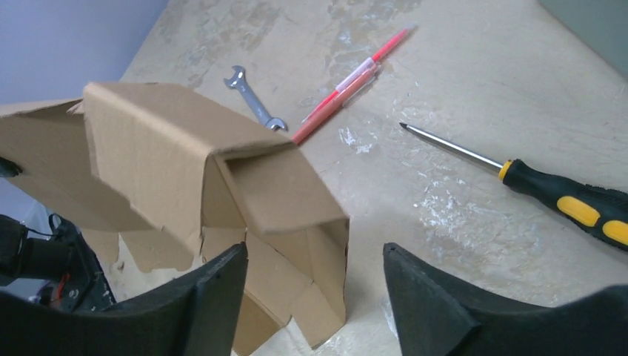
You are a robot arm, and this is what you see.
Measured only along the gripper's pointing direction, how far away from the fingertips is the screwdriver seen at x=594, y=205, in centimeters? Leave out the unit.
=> 3.7
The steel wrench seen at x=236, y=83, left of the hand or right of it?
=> left
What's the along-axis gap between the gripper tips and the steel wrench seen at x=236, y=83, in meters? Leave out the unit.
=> 0.334
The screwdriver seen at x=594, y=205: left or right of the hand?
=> right
